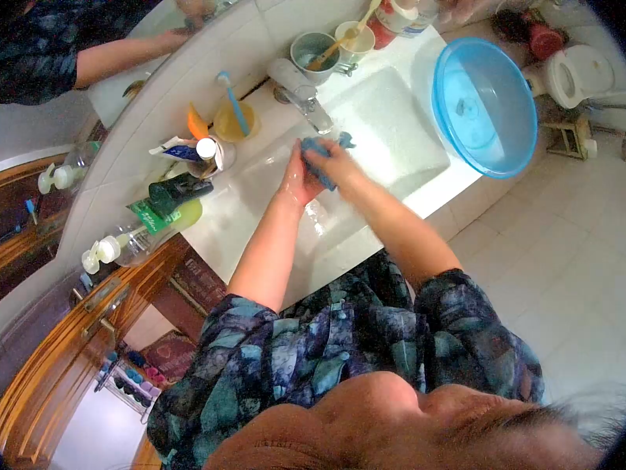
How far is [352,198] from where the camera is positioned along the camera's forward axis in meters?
0.39

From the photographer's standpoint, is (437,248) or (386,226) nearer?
(437,248)

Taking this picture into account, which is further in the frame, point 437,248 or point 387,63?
point 387,63

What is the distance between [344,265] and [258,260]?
0.872 feet

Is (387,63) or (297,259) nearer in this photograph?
(387,63)

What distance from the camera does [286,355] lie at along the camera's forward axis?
0.23m

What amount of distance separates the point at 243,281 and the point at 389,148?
0.46 meters

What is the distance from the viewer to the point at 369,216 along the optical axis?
1.273 ft

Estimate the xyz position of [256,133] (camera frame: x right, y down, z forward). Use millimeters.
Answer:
(-116, -212, 466)

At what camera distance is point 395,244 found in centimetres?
37.2

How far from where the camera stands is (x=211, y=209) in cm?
52.0

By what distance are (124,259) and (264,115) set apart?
39.3 cm

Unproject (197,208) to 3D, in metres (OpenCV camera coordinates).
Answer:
(-0.266, -0.062, 0.513)

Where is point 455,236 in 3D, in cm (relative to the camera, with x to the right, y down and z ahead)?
(96.5, 0.6, 143.5)

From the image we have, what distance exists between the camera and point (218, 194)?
1.673ft

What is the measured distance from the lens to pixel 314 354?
0.25 meters

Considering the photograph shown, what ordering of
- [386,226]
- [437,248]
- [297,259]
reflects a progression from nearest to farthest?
[437,248] → [386,226] → [297,259]

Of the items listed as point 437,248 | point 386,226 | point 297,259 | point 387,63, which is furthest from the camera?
point 297,259

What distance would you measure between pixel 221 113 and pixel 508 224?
6.219 feet

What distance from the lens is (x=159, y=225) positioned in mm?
342

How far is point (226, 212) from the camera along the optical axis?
0.53m

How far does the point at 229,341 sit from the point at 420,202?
18.25 inches

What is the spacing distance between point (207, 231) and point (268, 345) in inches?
14.42
